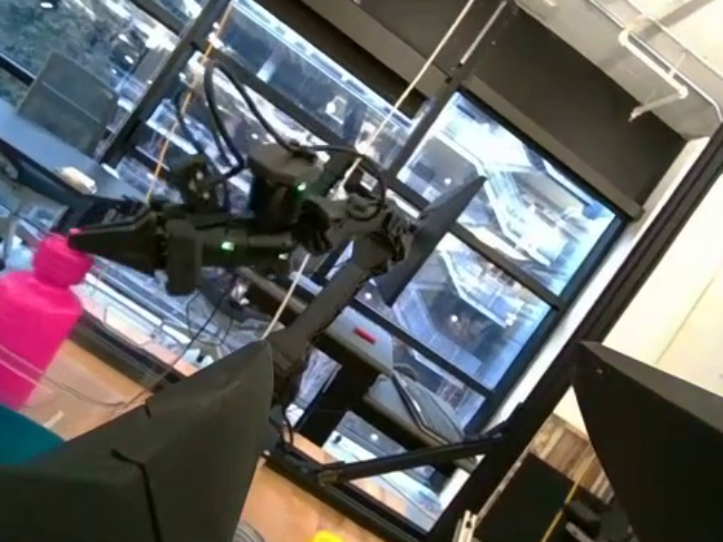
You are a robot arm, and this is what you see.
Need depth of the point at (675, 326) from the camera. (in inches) 90.9 inches.
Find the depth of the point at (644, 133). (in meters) 3.005 meters.
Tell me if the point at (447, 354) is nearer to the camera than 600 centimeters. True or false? True.
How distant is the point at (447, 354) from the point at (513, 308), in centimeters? 51.9 centimeters.
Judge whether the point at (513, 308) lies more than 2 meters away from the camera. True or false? True.
